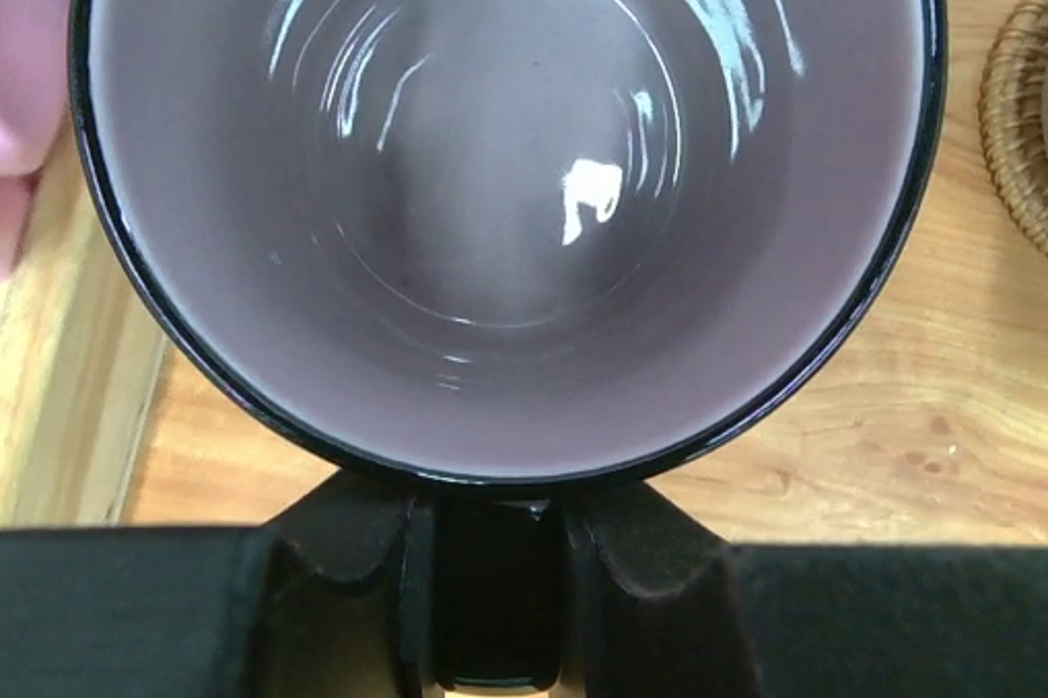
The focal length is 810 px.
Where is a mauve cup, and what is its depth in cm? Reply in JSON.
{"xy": [507, 126], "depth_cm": 13.6}
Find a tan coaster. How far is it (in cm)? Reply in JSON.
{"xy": [1020, 54], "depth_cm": 21.3}
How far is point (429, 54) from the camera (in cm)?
13.4
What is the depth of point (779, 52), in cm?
10.9
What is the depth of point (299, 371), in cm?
9.8
